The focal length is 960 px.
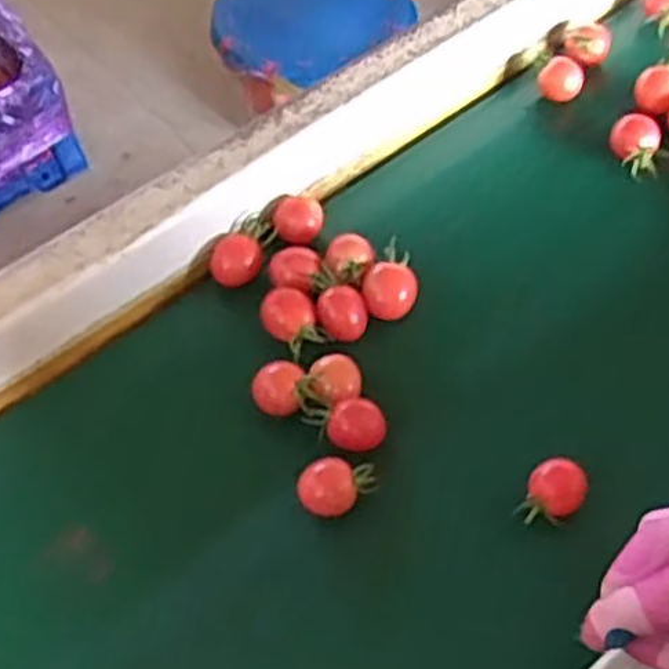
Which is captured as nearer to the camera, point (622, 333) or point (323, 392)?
point (323, 392)

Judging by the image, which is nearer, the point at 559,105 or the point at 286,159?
the point at 286,159

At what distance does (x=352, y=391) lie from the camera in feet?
1.628

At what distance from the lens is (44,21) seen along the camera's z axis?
1512 millimetres

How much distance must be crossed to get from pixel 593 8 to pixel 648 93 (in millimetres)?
93

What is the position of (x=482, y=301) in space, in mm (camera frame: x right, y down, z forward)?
(87, -19, 569)

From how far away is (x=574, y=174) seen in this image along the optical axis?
0.598 metres

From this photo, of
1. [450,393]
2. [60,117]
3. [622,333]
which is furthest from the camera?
[60,117]

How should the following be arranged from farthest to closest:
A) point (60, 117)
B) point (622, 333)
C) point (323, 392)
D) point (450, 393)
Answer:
point (60, 117)
point (622, 333)
point (450, 393)
point (323, 392)

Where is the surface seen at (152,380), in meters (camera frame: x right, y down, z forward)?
(-0.102, 0.026, 0.537)

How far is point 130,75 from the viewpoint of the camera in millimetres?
1416

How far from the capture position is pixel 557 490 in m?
0.459

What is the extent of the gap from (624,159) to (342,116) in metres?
0.173

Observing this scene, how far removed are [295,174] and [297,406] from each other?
0.151 metres

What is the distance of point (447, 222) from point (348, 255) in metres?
0.079

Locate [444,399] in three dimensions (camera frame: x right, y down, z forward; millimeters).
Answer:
(63, 37, 541)

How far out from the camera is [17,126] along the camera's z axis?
1212 millimetres

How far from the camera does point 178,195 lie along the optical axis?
53.0 centimetres

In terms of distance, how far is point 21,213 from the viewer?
4.324 feet

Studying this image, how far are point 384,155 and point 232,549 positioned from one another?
261 mm

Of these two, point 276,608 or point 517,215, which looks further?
point 517,215

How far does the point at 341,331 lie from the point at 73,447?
15.6cm

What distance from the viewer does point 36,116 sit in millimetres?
1222
